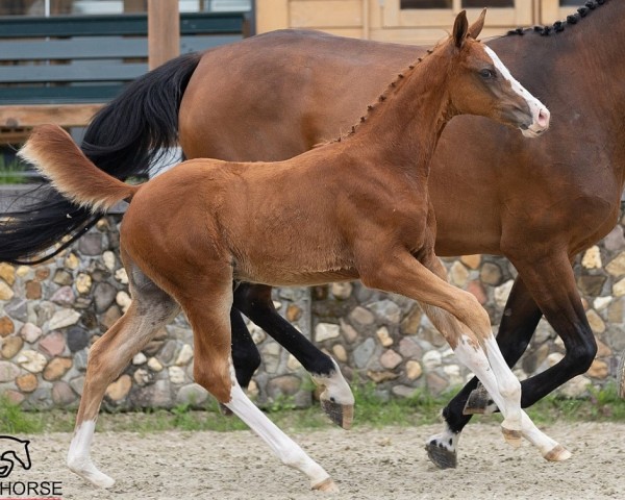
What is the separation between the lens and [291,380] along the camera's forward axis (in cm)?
1396

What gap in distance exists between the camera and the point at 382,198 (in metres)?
8.74

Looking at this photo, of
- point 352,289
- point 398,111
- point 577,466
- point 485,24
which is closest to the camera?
point 398,111

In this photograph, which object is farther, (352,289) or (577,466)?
(352,289)

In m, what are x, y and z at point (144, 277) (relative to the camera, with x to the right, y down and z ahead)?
(-0.69, 0.11, 9.59)

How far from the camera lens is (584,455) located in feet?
36.8

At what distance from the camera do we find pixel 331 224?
29.1ft

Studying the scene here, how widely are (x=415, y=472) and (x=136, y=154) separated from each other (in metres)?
2.32

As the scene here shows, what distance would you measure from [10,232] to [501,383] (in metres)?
3.05

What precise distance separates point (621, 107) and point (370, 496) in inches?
84.3

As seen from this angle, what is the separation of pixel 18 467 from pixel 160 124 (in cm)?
204

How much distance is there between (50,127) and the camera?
956cm

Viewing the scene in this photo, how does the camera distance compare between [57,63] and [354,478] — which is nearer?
[354,478]

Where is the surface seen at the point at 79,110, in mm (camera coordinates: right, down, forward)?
(-1436, -858, 14414)

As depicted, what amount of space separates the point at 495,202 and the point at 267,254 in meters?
1.73

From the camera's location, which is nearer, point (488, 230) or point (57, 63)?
point (488, 230)

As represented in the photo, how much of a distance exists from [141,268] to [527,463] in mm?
2468

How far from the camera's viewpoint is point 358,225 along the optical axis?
28.7 ft

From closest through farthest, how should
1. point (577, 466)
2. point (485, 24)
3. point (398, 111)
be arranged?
point (398, 111), point (577, 466), point (485, 24)

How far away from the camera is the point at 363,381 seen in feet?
46.2

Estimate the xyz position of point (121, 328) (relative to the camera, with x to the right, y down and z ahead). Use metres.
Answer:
(-0.79, 0.33, 9.69)

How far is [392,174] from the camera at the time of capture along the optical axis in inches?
349

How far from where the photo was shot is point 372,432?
43.0 ft
